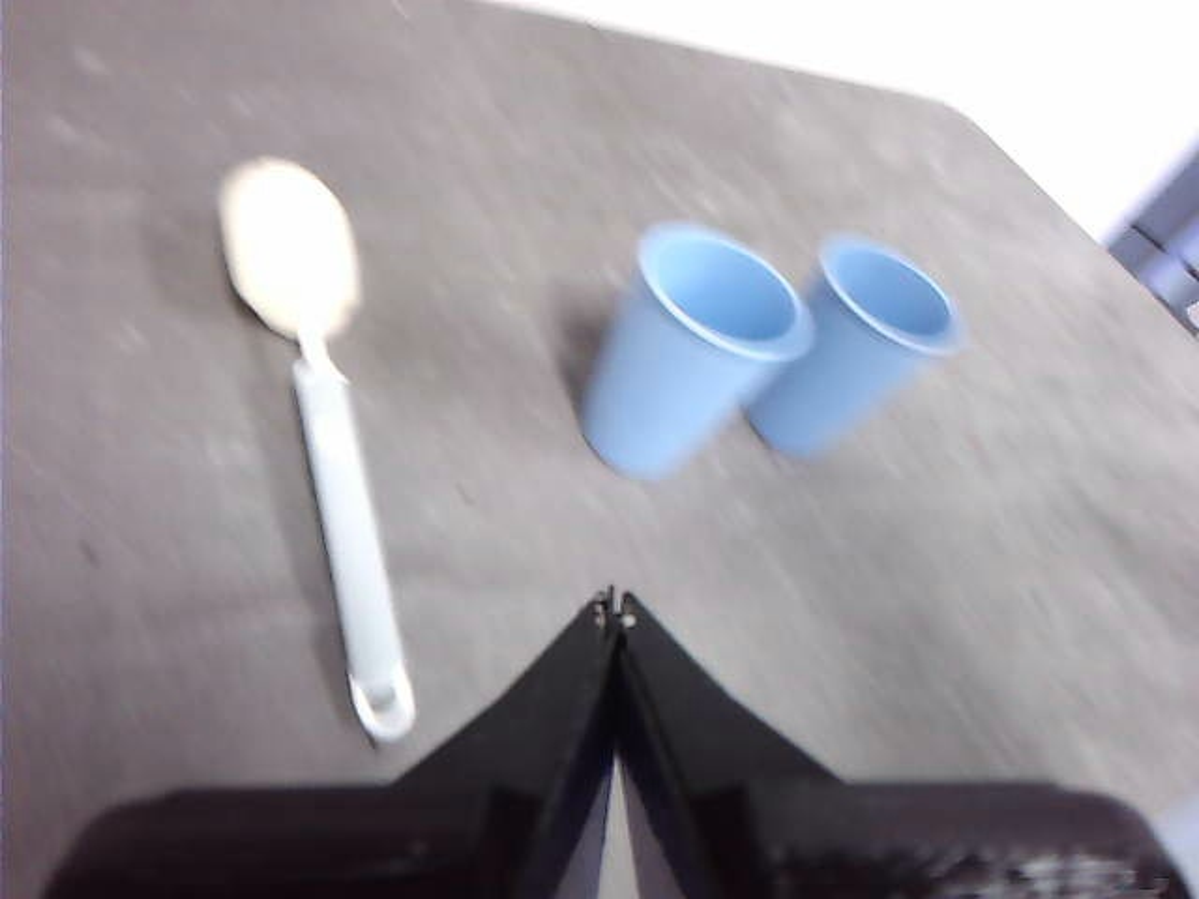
Ignore everything else; how wide is the cup brush handle (metres)?
Roughly 0.019 m.
So how far away from us is the cup brush handle in this picture (metres)?
Looks like 0.306 m.
